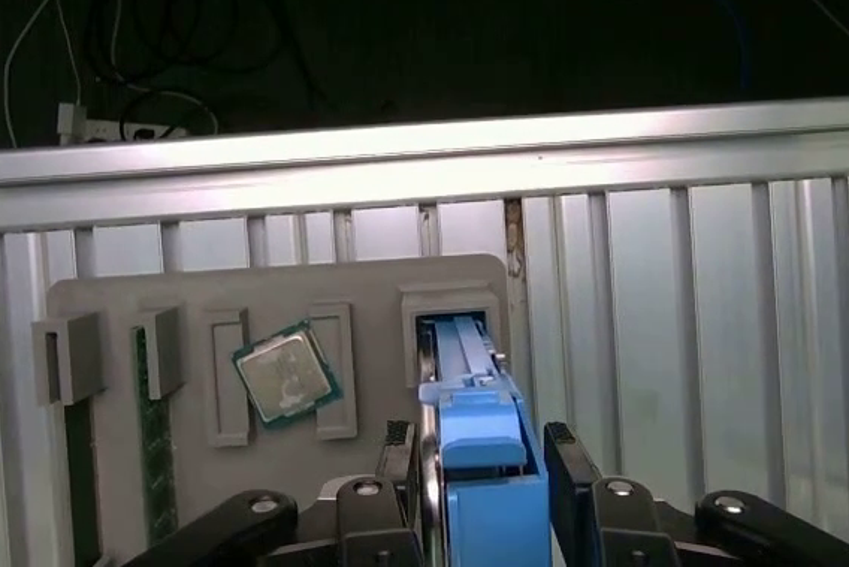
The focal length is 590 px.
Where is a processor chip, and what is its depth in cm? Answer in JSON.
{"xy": [286, 376], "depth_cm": 25.3}
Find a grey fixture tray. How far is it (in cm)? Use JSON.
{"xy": [103, 298], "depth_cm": 26.0}
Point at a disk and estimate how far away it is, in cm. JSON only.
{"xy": [476, 446], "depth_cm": 12.0}
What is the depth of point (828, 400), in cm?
28.4
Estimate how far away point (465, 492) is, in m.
0.117
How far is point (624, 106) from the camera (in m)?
1.119
